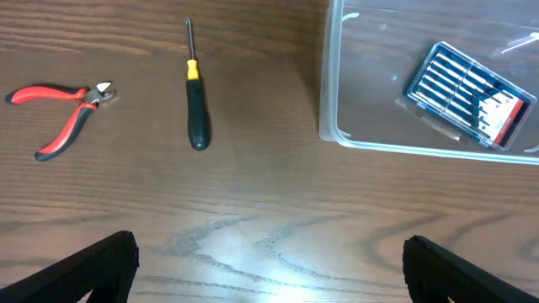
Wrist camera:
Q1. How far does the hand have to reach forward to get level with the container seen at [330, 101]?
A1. Roughly 9.4 inches ahead of the tips.

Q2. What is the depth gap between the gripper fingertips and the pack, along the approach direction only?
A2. The pack: 9.9 inches.

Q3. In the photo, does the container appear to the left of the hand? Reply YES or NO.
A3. NO

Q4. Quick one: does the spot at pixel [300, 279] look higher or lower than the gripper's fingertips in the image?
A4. In the image, the spot at pixel [300, 279] appears lower than the gripper's fingertips.

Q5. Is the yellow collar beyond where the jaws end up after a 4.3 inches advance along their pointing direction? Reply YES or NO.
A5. YES

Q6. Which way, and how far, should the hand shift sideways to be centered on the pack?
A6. Best guess: 9.4 inches to the right.

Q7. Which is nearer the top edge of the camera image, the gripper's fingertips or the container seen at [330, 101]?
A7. The container seen at [330, 101] is closer to the top edge than the gripper's fingertips.

